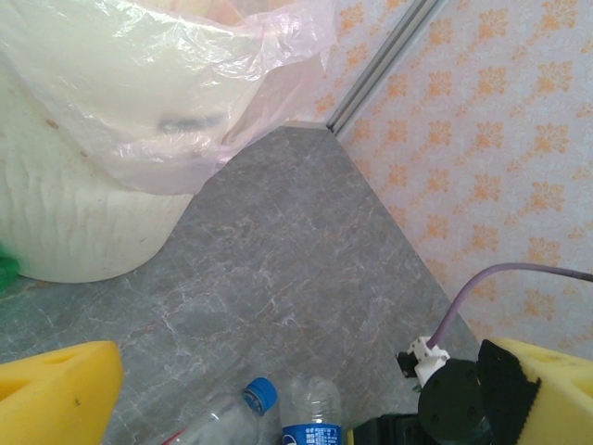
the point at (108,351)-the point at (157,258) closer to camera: the point at (108,351)
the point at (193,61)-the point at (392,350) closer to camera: the point at (193,61)
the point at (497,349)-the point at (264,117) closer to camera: the point at (497,349)
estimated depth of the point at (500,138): 64 centimetres
